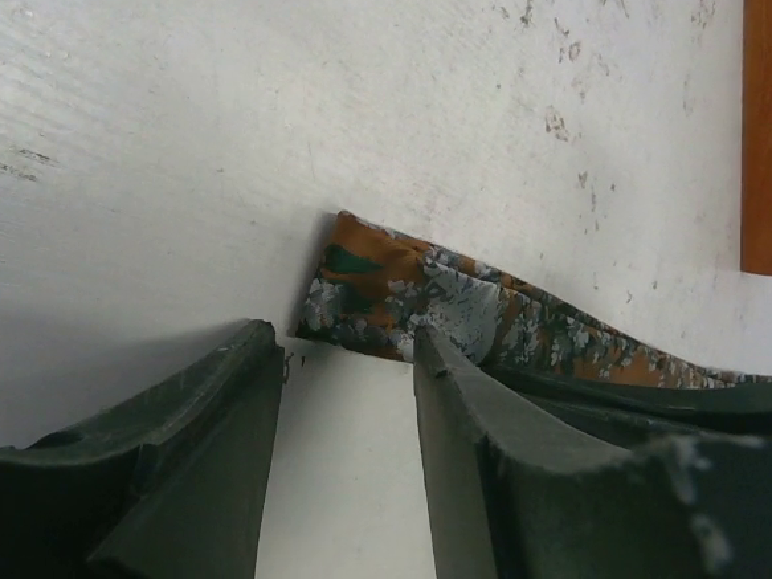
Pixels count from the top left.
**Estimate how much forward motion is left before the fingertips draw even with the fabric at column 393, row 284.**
Around 2.1 centimetres.

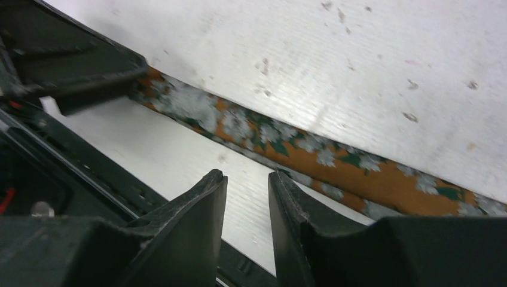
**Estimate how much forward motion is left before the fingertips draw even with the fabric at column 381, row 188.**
Around 0.7 centimetres.

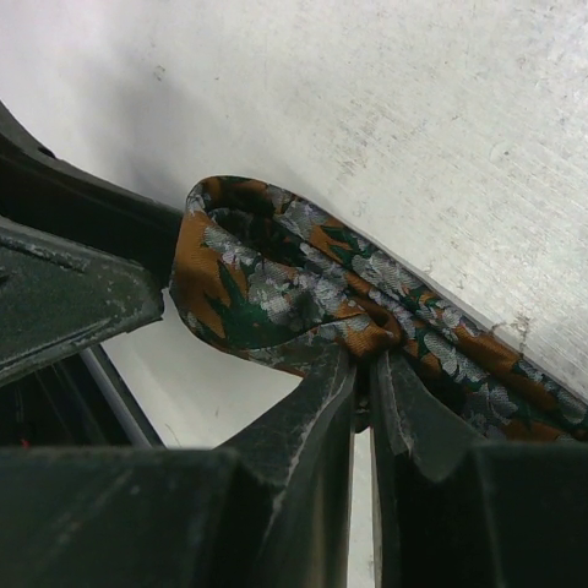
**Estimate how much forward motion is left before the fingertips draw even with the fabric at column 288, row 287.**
Around 1.5 centimetres.

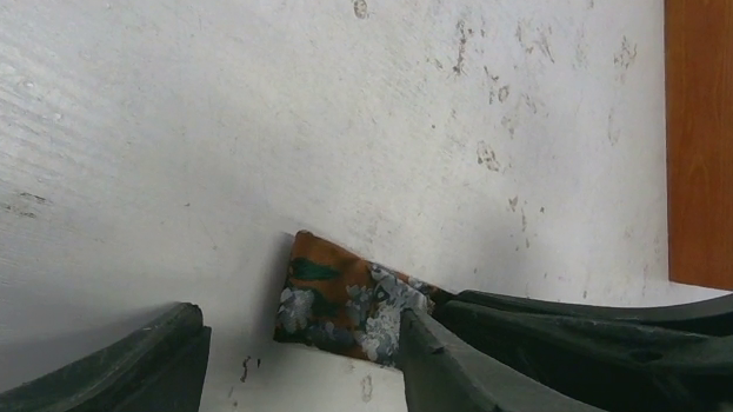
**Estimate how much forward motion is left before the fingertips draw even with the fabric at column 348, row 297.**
Around 2.4 centimetres.

